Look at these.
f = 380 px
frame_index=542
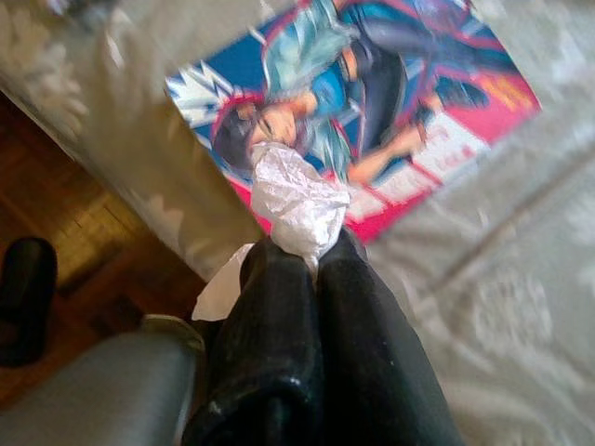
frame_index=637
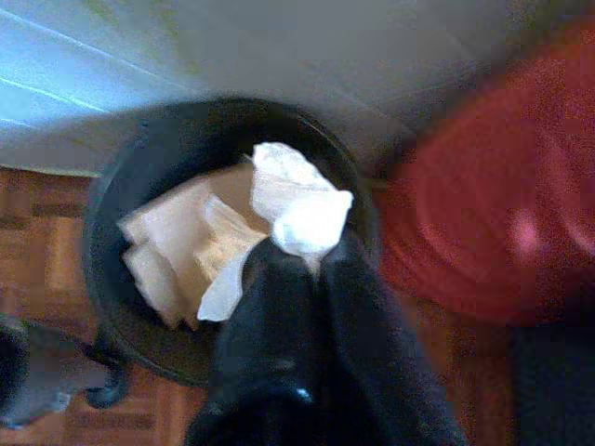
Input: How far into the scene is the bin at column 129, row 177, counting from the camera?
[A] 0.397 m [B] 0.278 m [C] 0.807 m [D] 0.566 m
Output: A
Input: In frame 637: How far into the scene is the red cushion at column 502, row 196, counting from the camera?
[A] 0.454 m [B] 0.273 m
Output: B
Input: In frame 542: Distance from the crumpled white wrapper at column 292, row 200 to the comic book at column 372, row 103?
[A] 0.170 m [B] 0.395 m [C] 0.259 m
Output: A
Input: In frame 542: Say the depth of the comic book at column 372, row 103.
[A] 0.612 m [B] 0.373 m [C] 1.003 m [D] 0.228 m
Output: D
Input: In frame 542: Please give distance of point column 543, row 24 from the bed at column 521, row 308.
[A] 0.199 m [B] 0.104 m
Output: A
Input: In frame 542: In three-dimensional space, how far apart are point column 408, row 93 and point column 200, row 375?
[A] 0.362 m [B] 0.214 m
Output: B
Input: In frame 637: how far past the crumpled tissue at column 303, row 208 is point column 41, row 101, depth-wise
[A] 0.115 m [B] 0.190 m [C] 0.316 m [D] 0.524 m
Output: C
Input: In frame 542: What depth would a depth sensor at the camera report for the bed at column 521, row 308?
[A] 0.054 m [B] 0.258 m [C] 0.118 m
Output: B
